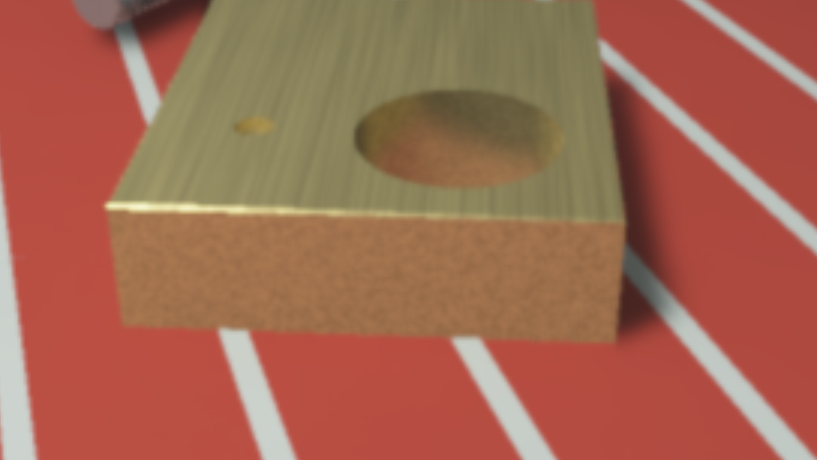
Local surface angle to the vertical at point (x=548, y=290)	0 deg
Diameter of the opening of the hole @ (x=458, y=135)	0.045 metres
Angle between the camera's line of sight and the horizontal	32 deg
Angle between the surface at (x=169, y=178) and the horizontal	0 deg
